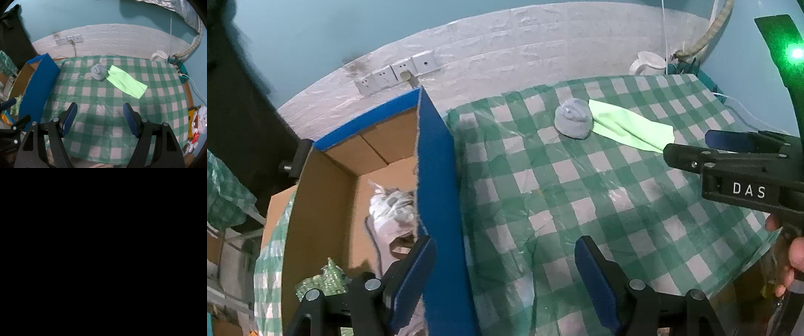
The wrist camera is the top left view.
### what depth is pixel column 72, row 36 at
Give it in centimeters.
69.2cm.

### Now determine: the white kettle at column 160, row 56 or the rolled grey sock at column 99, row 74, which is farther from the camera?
The white kettle.

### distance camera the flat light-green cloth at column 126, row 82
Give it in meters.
0.283m.

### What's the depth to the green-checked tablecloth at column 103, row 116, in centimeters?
24.0cm.

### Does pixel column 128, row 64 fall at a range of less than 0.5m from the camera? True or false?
True.

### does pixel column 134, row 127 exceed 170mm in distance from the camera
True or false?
False.

